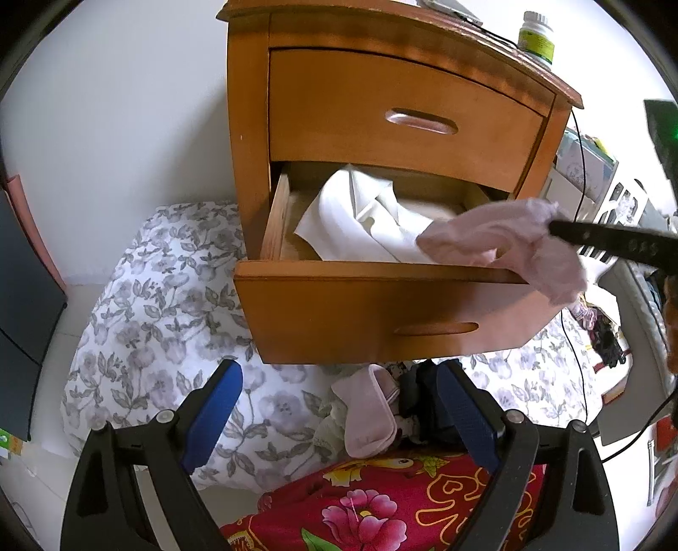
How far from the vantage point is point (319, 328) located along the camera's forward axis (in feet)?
0.748

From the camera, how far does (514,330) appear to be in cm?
27.2

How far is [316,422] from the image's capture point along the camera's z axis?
35.1 centimetres

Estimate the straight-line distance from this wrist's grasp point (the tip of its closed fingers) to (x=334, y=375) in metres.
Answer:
0.290

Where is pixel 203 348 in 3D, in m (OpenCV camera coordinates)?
(-0.234, 0.099, 0.402)

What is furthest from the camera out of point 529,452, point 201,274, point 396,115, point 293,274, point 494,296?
point 201,274

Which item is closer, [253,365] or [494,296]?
[494,296]

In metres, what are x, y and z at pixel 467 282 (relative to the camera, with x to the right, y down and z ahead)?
(0.105, -0.008, 0.193)

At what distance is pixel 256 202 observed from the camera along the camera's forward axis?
12.85 inches

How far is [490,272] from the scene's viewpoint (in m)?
0.198

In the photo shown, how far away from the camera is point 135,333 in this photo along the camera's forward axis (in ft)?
1.299

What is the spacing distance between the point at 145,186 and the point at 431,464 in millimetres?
976

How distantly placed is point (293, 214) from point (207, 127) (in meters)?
0.459

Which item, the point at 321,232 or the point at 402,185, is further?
the point at 402,185

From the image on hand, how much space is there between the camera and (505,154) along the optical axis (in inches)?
11.06

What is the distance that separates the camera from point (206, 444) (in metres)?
0.072

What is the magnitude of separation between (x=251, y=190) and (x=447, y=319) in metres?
0.284

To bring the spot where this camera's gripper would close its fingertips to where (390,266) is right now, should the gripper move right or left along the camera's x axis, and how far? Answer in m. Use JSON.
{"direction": "right", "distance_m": 0.039}

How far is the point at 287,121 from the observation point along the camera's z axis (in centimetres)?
25.2

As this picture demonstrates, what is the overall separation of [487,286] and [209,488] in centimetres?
43.0

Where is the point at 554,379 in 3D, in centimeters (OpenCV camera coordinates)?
(48.7, 19.8, 40.9)

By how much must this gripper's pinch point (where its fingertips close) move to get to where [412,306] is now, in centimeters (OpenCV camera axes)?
(6.3, -2.2, 8.2)

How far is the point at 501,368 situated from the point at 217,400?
51.7 centimetres

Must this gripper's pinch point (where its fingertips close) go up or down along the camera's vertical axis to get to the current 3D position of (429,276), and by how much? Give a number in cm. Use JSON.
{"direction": "up", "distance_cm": 4.6}

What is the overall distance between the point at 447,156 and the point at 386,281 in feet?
0.763

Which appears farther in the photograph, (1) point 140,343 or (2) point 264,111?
(1) point 140,343

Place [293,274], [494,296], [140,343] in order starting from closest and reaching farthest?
[293,274]
[494,296]
[140,343]
